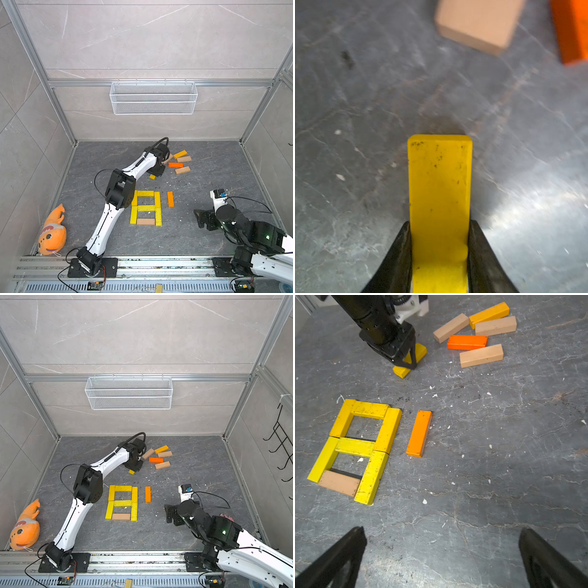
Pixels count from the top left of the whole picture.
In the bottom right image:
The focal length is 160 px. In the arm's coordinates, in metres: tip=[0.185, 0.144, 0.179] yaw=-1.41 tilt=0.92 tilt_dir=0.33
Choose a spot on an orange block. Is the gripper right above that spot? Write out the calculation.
Orange block: at (420, 433)
Where the gripper would land: (469, 529)
Error right in the picture ≈ -0.084 m
Error up in the picture ≈ 0.150 m
Picture right, in the arm's axes = (cos(yaw), sin(yaw)) = (cos(-1.41), sin(-1.41)) = (0.160, -0.987)
Picture up, in the arm's axes = (-sin(yaw), cos(yaw)) = (0.987, 0.160)
Move = error right · picture right + error up · picture up = -0.084 · (0.160, -0.987) + 0.150 · (0.987, 0.160) = (0.135, 0.107) m
Target = tip + move = (0.185, 0.144) + (0.135, 0.107) = (0.320, 0.251) m
Distance to move = √(0.135² + 0.107²) = 0.172 m
Lined up (within 0.02 m)? 0.172 ≥ 0.02, so no
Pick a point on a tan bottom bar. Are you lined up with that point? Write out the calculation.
Tan bottom bar: at (340, 482)
Where the gripper would land: (469, 529)
Error right in the picture ≈ -0.235 m
Error up in the picture ≈ 0.070 m
Picture right, in the arm's axes = (cos(yaw), sin(yaw)) = (cos(-1.41), sin(-1.41)) = (0.160, -0.987)
Picture up, in the arm's axes = (-sin(yaw), cos(yaw)) = (0.987, 0.160)
Move = error right · picture right + error up · picture up = -0.235 · (0.160, -0.987) + 0.070 · (0.987, 0.160) = (0.031, 0.243) m
Target = tip + move = (0.185, 0.144) + (0.031, 0.243) = (0.216, 0.387) m
Distance to move = √(0.031² + 0.243²) = 0.245 m
Lined up (within 0.02 m)? 0.245 ≥ 0.02, so no
